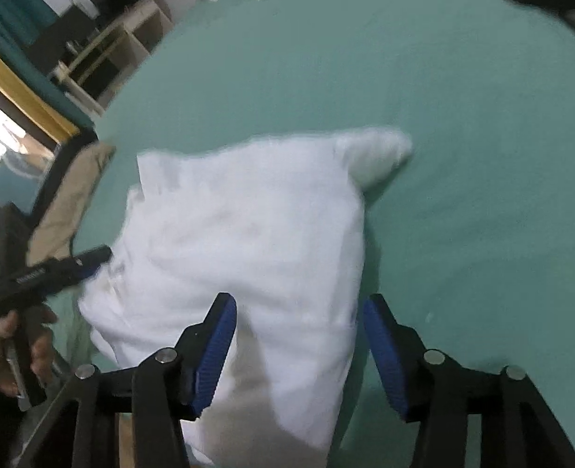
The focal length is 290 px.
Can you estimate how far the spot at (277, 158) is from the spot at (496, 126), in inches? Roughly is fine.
About 7 in
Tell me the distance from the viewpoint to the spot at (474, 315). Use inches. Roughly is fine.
About 5 in
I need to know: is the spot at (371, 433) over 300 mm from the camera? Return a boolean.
False
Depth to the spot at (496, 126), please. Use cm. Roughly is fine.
About 17 cm
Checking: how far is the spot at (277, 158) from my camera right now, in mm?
About 178 mm
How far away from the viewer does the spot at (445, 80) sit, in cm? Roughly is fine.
About 21 cm
